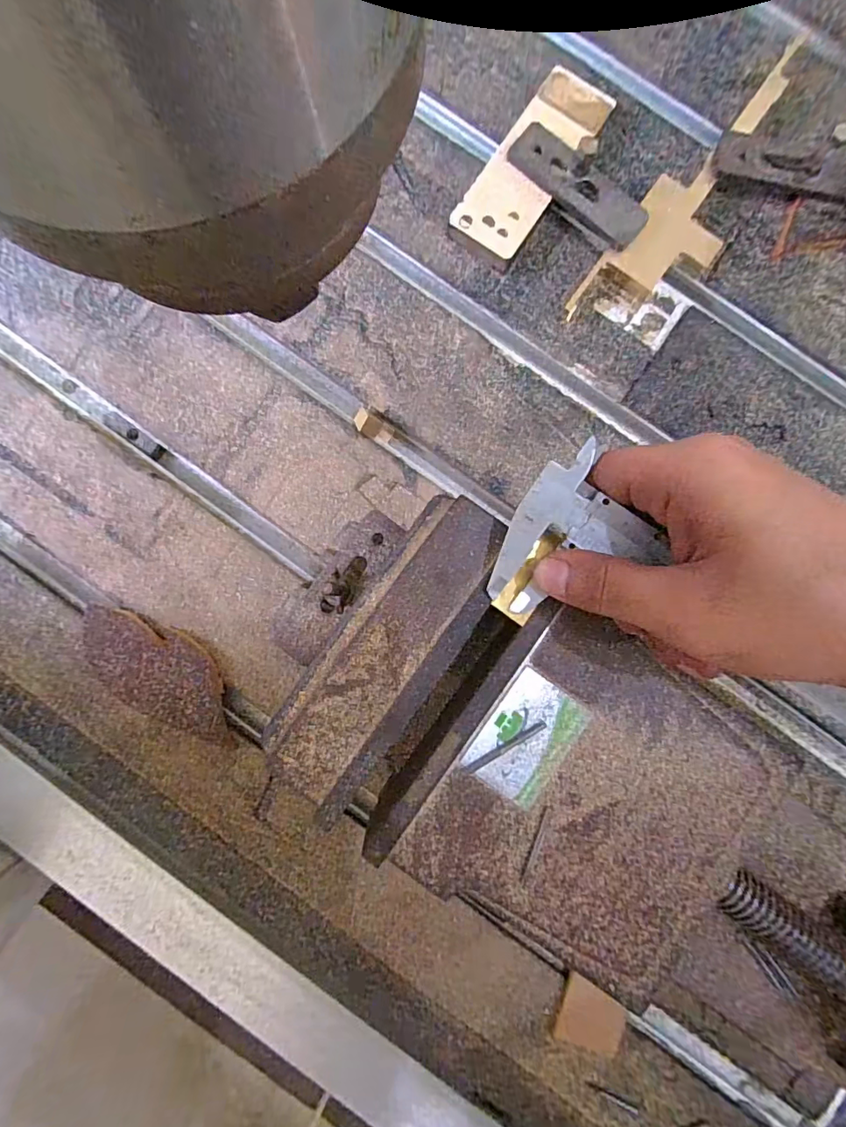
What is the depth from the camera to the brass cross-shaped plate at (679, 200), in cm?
33.7
